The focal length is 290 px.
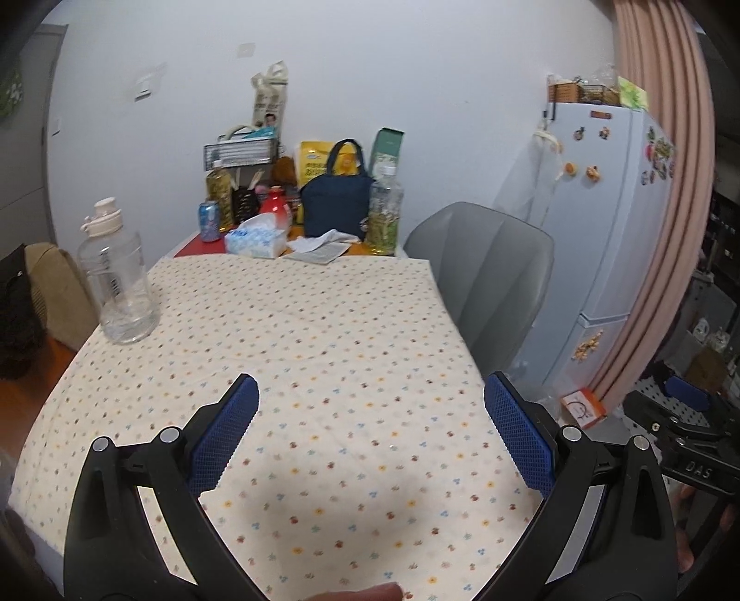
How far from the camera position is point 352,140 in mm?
760

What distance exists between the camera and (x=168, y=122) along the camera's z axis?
775 mm

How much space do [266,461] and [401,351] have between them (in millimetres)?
253

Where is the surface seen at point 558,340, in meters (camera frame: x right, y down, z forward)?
(0.819, 0.194, 1.034)

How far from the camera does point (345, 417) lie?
1.021 feet

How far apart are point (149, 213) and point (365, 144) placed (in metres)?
0.976

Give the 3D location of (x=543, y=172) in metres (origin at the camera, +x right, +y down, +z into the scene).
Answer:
(0.777, -0.556, 1.015)

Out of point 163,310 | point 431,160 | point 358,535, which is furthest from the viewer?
point 431,160

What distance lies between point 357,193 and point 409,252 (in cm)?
25.9

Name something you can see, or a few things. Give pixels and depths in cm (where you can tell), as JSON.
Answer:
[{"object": "flowered cloth", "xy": [301, 333], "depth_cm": 43.4}, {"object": "clear water bottle", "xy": [118, 282]}]

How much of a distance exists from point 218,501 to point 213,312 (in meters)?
0.337

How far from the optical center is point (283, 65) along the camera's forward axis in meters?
0.749

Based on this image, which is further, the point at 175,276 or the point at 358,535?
the point at 175,276

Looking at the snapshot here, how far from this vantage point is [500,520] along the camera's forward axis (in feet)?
0.649

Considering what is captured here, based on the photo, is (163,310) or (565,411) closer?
(163,310)

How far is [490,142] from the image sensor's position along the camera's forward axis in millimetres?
1020

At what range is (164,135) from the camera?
2.617 feet

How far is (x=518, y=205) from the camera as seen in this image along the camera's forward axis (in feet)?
3.742
